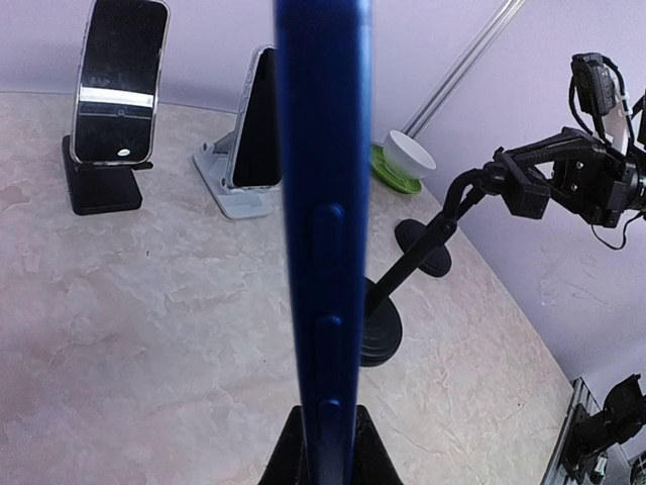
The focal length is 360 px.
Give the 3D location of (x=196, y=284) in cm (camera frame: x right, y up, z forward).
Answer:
(-11.1, -3.6, 29.5)

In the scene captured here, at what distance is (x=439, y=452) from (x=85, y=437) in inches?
12.32

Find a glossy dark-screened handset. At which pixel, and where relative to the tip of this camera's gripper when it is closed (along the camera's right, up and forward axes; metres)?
[257, 121], offset (-0.067, 0.172, 0.244)

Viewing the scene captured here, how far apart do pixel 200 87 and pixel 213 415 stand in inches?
18.63

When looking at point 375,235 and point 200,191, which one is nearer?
point 200,191

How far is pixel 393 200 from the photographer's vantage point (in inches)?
25.29

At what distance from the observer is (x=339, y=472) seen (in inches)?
2.70

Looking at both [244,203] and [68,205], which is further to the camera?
[244,203]

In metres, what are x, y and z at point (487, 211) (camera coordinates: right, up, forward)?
(0.381, 0.074, 0.775)

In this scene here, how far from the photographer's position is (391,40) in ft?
2.02

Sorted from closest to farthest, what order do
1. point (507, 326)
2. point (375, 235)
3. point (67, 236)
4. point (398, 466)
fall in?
point (67, 236) → point (398, 466) → point (375, 235) → point (507, 326)

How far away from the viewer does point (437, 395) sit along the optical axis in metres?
0.36

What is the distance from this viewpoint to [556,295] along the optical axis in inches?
26.25

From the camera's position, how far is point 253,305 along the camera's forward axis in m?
0.32

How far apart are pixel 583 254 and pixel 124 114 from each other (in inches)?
32.22

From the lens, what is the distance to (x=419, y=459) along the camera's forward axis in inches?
11.30

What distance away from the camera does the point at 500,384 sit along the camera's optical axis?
43.9 centimetres

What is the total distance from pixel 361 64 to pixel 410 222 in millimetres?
564
